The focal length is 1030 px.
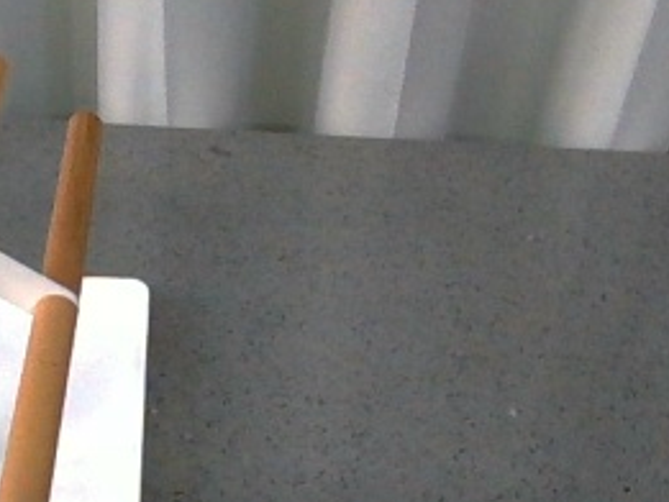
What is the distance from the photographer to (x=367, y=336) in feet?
1.703

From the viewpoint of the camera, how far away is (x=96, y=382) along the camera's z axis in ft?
1.516

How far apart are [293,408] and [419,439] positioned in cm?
5.7

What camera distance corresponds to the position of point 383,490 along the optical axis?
44.4 centimetres

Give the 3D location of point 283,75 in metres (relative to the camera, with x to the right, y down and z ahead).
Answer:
(-0.035, -0.117, 0.680)

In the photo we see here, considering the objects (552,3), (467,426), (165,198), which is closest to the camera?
(467,426)

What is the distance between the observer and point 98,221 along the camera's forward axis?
1.862ft

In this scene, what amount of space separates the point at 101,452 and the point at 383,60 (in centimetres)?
31.8

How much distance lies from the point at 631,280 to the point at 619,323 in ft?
0.140

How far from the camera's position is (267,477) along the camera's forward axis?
0.439 meters

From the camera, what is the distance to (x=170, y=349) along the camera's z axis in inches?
19.39

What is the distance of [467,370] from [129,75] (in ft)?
0.934

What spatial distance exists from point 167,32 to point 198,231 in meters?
0.125

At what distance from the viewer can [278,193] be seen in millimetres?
612

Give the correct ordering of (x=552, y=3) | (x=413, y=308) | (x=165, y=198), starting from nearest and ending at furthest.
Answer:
1. (x=413, y=308)
2. (x=165, y=198)
3. (x=552, y=3)

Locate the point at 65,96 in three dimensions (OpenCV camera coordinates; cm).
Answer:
(-18.5, -10.6, 68.4)

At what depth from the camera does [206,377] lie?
48.0cm

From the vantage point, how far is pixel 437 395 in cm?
49.3

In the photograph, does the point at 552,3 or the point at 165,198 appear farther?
the point at 552,3

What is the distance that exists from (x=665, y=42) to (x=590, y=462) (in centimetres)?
29.7

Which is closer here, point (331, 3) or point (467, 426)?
point (467, 426)

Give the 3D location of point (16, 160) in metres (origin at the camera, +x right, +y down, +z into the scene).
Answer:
(-0.195, -0.055, 0.609)
